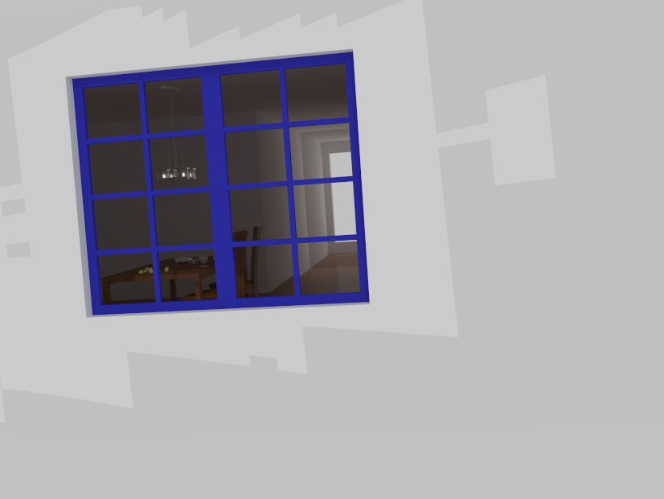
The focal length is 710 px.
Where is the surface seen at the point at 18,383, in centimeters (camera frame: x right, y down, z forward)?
(-191, 82, 434)

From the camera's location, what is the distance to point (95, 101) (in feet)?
24.5

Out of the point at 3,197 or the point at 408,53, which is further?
the point at 3,197

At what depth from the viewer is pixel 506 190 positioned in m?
3.91

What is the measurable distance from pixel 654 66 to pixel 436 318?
1.77 metres

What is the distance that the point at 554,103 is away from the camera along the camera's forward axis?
384cm

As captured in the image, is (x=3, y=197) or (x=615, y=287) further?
(x=3, y=197)

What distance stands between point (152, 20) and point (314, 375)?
2.24 metres

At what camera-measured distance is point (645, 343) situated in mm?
3893

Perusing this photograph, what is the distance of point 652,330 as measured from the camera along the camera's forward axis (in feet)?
12.7

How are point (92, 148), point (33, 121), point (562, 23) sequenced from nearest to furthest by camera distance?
point (562, 23)
point (33, 121)
point (92, 148)

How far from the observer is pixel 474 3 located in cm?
384

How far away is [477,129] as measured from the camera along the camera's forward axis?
12.8ft

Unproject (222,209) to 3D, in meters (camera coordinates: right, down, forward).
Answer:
(-0.65, -0.23, 4.19)

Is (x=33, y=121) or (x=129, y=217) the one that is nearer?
(x=33, y=121)

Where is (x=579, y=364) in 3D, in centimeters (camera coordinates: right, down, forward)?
(135, 63, 394)

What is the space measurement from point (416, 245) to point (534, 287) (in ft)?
2.24

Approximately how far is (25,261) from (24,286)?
15cm

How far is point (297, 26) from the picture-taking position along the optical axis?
13.0 ft

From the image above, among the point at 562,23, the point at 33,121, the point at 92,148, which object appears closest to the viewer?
the point at 562,23

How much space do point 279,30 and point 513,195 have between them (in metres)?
1.59

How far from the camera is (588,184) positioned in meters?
3.85

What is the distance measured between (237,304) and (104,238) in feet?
19.7
